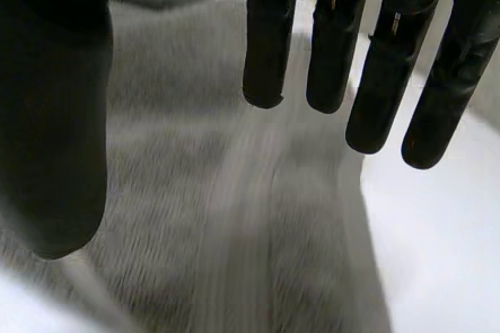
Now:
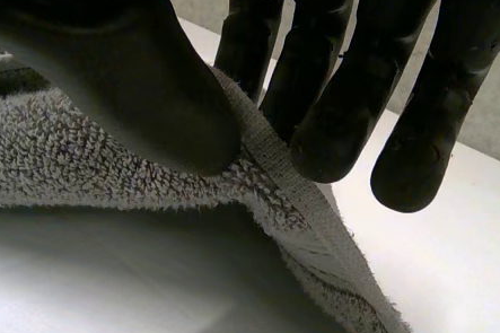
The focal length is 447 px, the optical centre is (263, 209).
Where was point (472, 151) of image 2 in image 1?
out of view
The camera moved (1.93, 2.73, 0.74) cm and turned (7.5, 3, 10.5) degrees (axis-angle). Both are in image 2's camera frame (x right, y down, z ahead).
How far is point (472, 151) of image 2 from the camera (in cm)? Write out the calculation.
Same point in image 1: out of view, so can't triangulate
Estimated depth ≈ 60.1 cm
